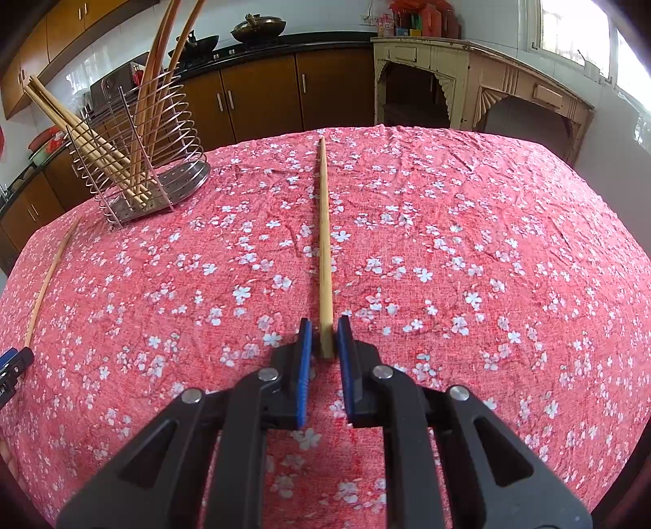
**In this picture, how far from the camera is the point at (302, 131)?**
120.5 cm

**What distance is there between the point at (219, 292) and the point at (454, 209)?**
19.0 cm

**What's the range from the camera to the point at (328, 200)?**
19.3 cm

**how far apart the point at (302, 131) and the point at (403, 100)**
55.8 cm

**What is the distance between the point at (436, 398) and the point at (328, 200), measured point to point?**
16.0 cm

